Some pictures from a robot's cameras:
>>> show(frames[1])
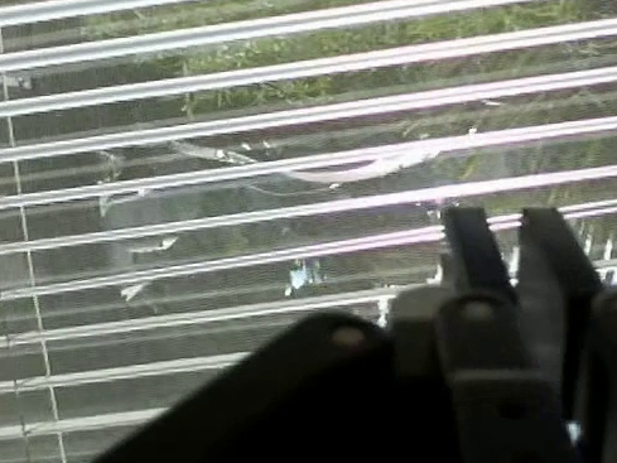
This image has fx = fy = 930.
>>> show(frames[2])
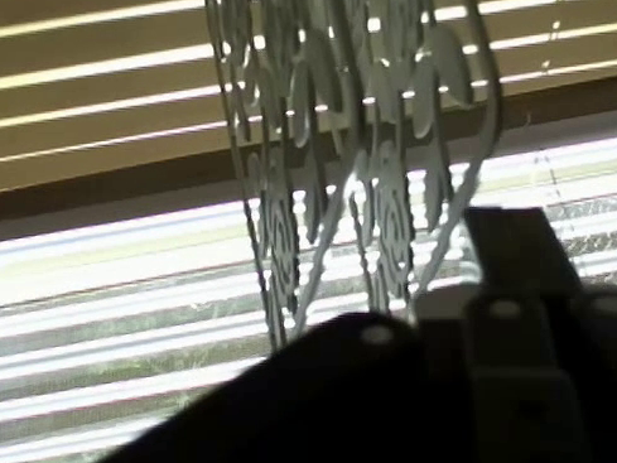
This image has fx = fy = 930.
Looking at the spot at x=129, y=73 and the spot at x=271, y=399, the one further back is the spot at x=129, y=73.
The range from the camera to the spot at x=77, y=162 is 17.8 in.
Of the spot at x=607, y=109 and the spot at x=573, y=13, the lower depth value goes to the spot at x=573, y=13.
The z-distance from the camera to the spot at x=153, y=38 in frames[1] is 17.2 in.
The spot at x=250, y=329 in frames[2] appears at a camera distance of 18.7 in.
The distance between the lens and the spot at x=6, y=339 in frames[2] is 18.8 in.
